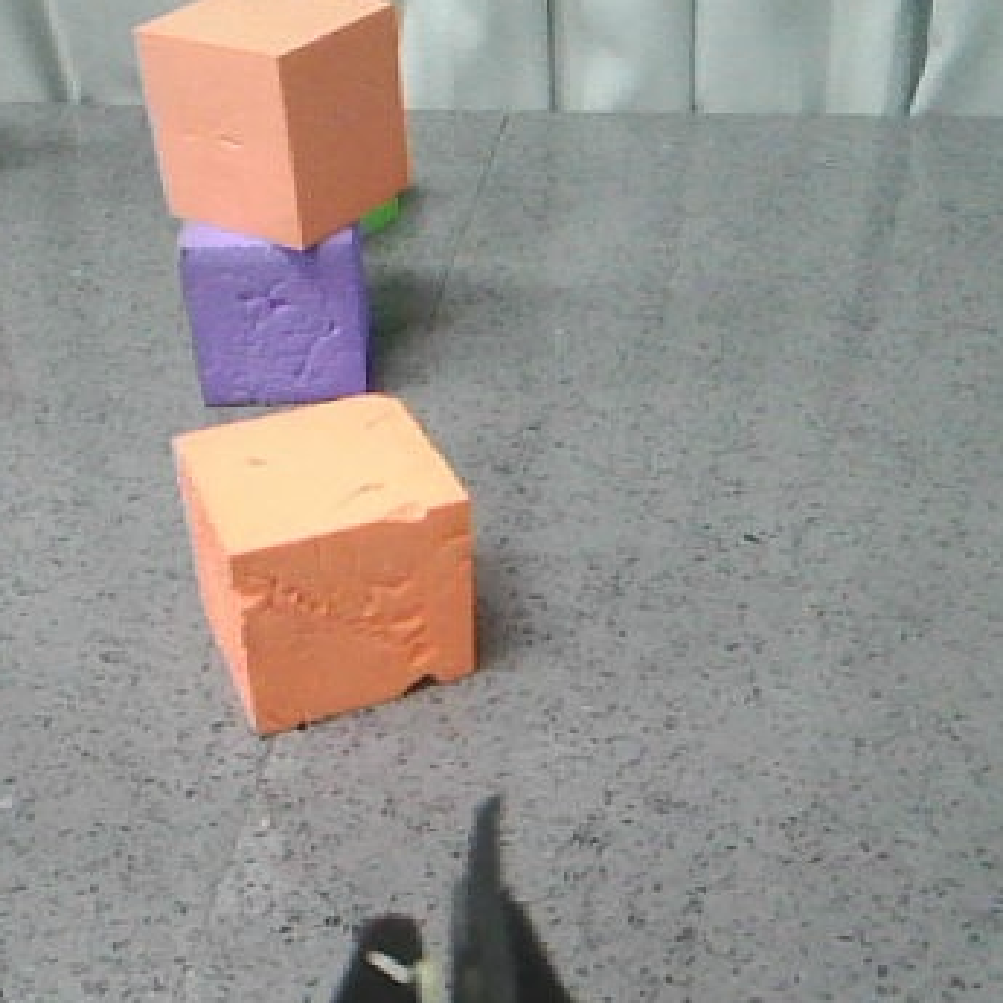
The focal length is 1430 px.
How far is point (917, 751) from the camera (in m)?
0.361
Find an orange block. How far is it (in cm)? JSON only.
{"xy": [324, 510], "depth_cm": 35.0}
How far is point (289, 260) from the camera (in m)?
0.473
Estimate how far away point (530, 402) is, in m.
0.503
